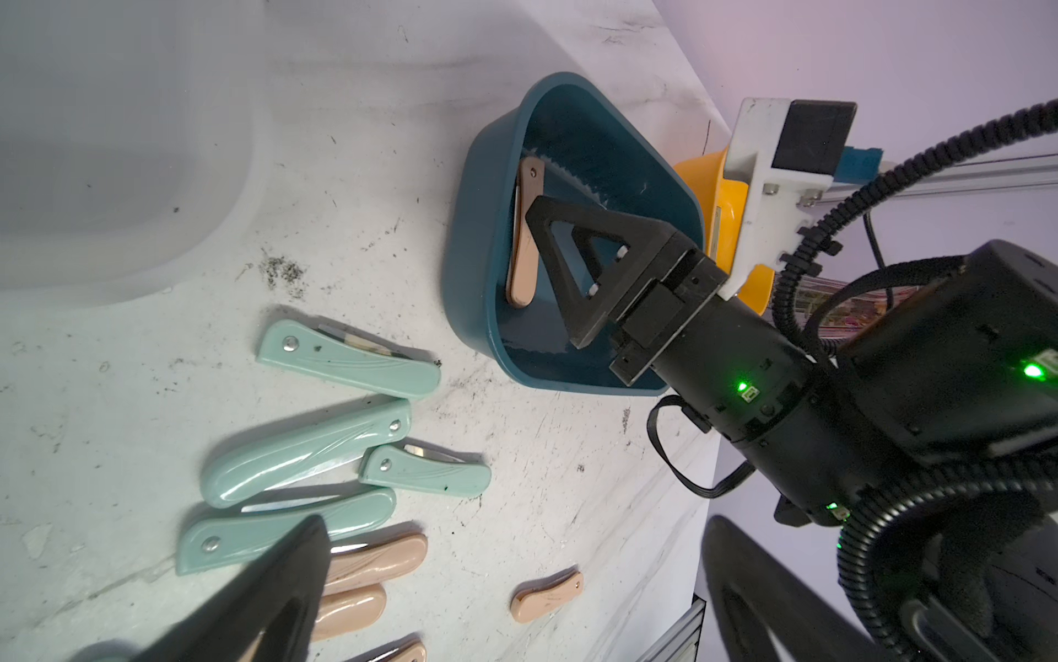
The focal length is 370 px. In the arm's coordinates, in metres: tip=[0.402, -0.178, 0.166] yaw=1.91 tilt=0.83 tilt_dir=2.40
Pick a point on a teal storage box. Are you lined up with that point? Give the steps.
Teal storage box: pixel (567, 127)
Spot straight below the gripper: (334, 404)
Offset right in the image ≈ 0.134 m
Offset up in the image ≈ 0.152 m
Image right, in the arm's axes = (cos(yaw), sin(yaw)) = (cos(1.91), sin(1.91)) = (-0.333, 0.943)
Image up, in the arm's axes = (-sin(yaw), cos(yaw)) = (-0.943, -0.333)
Move = offset right * image right + offset up * image up = 0.134 * (-0.333, 0.943) + 0.152 * (-0.943, -0.333) = (-0.188, 0.076) m
Goal = tip + move = (0.402, -0.178) + (-0.188, 0.076) = (0.214, -0.102) m
Distance to move = sqrt((-0.188)^2 + 0.076^2) = 0.203 m
Lined up (within 0.02 m)? 0.203 >= 0.02, so no
